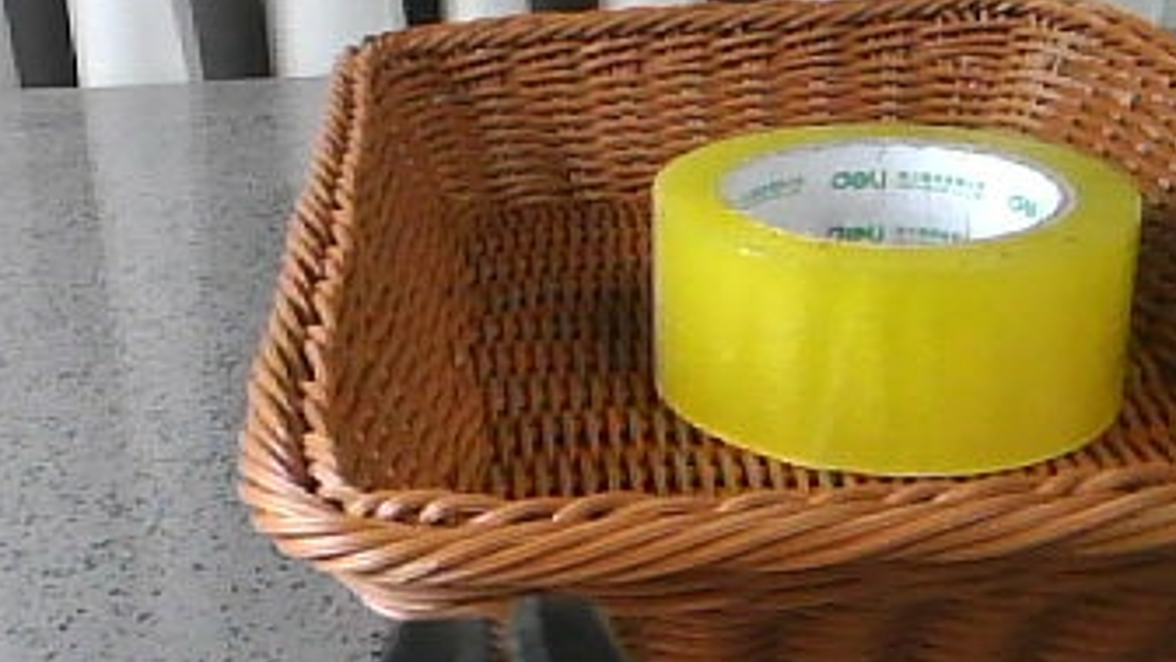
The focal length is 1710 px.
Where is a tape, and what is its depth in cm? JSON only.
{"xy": [887, 295], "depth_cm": 35.8}
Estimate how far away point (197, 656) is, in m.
0.344
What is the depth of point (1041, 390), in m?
0.368
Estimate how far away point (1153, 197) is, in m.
0.460
